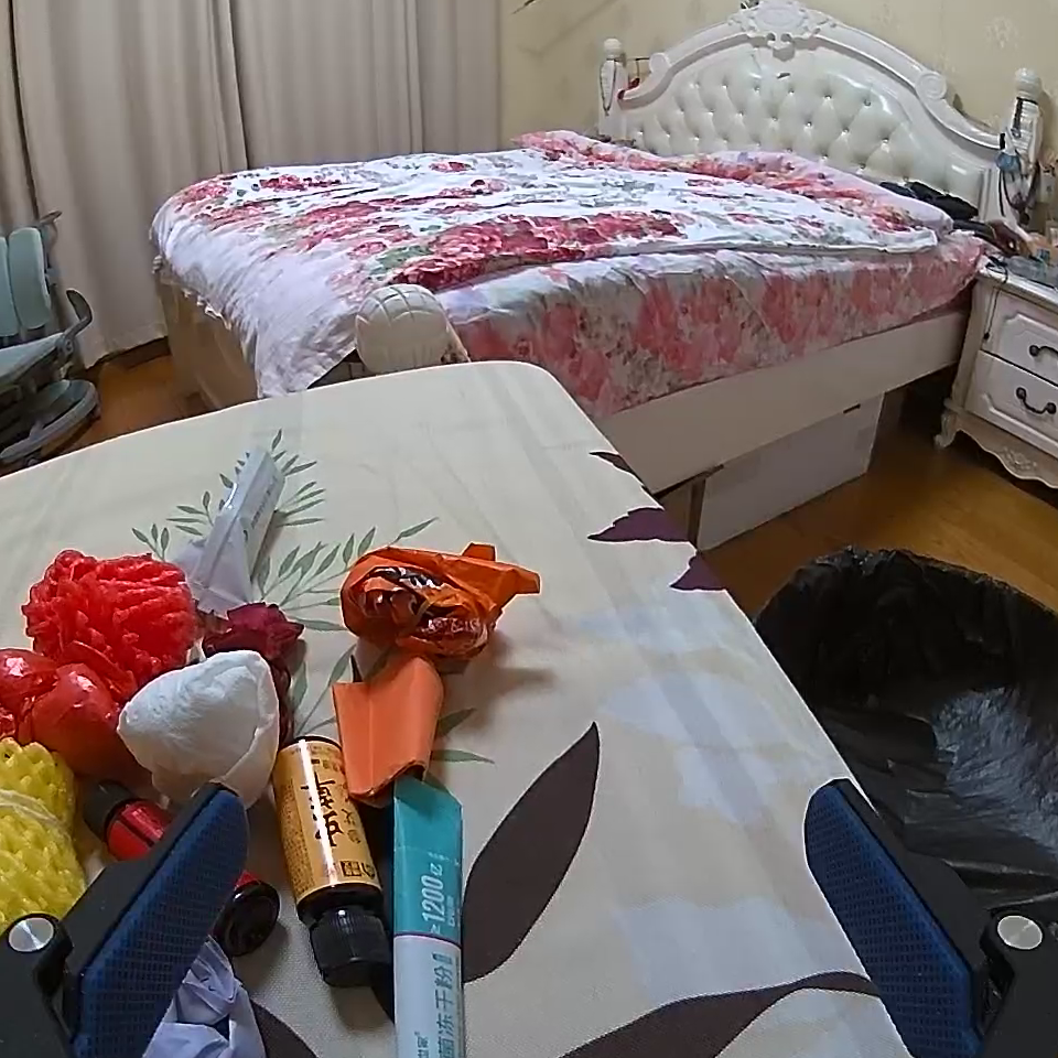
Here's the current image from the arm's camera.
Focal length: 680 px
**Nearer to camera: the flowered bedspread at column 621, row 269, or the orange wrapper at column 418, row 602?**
The orange wrapper.

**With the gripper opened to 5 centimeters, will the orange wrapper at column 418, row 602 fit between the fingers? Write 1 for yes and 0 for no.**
1

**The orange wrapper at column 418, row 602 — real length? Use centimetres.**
5.5 centimeters.

